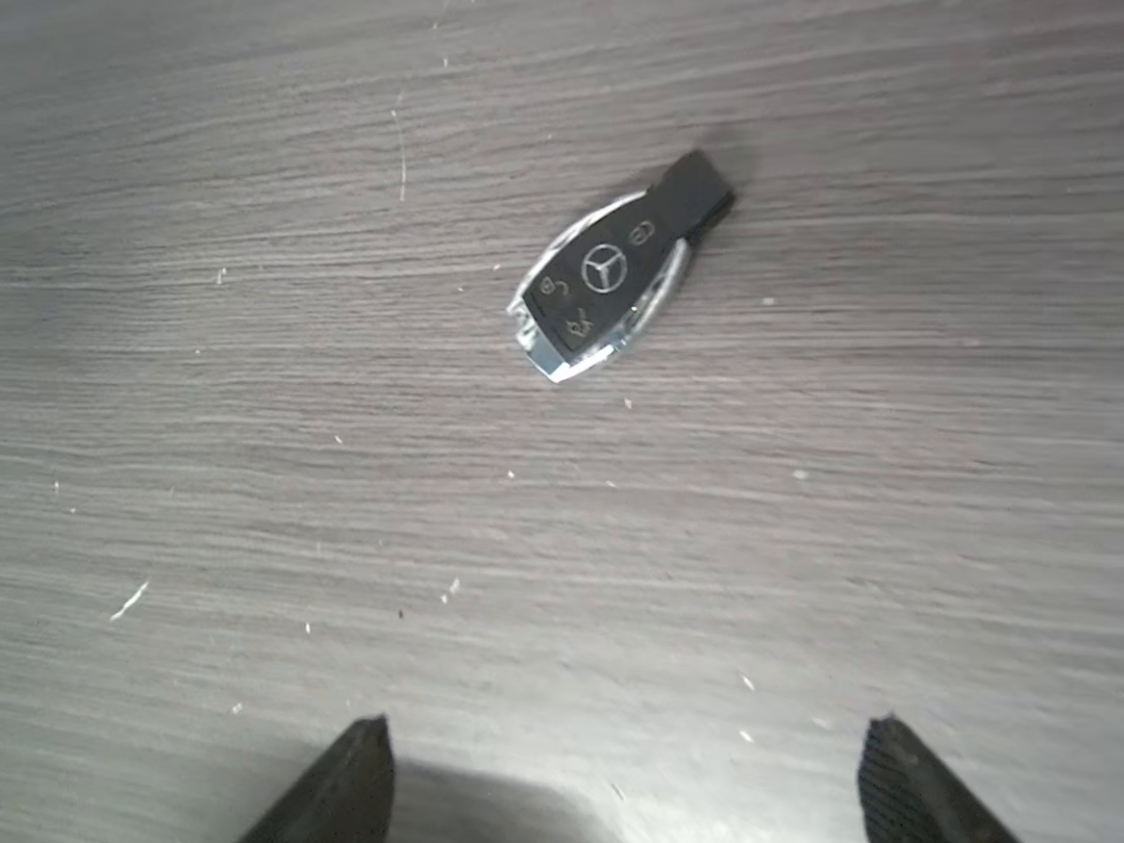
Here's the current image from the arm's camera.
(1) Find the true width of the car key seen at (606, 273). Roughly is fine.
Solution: My estimate is 3 cm.
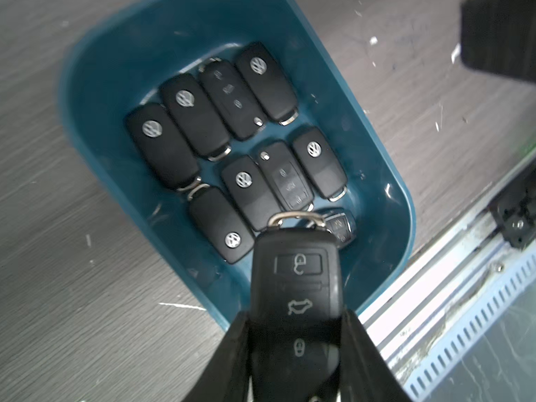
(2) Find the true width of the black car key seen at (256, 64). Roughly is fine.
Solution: My estimate is 3 cm.
